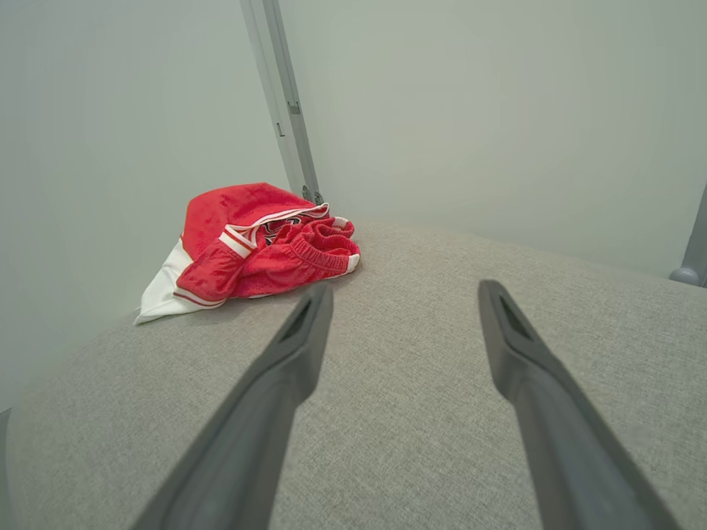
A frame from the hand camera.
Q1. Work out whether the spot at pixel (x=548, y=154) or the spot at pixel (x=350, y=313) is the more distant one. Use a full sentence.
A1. Of the spot at pixel (x=548, y=154) and the spot at pixel (x=350, y=313), the one farther from the camera is the spot at pixel (x=548, y=154).

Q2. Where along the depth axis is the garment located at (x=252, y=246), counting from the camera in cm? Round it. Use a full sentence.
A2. Relative to the camera, the garment located at (x=252, y=246) sits at a depth of 39 cm.

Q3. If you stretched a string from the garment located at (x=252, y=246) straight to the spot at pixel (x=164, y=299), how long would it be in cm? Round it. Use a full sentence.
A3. Taking depth into account, the garment located at (x=252, y=246) and the spot at pixel (x=164, y=299) are 12 cm apart.

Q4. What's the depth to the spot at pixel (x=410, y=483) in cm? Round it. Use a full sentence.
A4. From the lens, the spot at pixel (x=410, y=483) is about 20 cm away.

